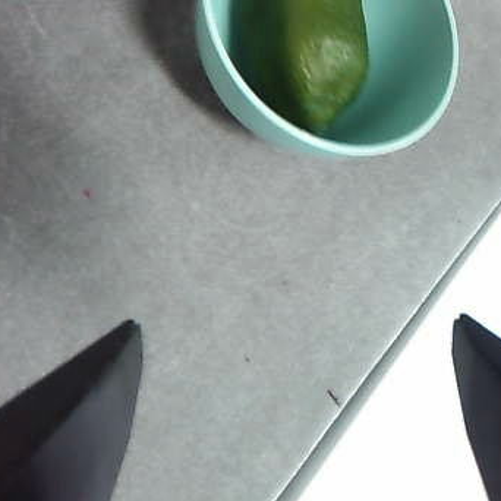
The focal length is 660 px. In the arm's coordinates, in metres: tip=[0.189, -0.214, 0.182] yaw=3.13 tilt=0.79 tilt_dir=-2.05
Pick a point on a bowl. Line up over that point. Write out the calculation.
Bowl: pixel (406, 104)
Going straight down, the gripper lands at: (132, 372)
Offset right in the image ≈ 0.112 m
Offset up in the image ≈ 0.122 m
Image right, in the arm's axes = (cos(yaw), sin(yaw)) = (cos(3.13), sin(3.13)) = (-1.000, 0.012)
Image up, in the arm's axes = (-sin(yaw), cos(yaw)) = (-0.012, -1.000)
Move = offset right × image right + offset up × image up = 0.112 × (-1.000, 0.012) + 0.122 × (-0.012, -1.000) = (-0.113, -0.121) m
Goal = tip + move = (0.189, -0.214) + (-0.113, -0.121) = (0.076, -0.335) m
Length of the move = √((-0.113)² + (-0.121)²) = 0.166 m
Lined up already (within 0.02 m)? 0.166 ≥ 0.02, so no
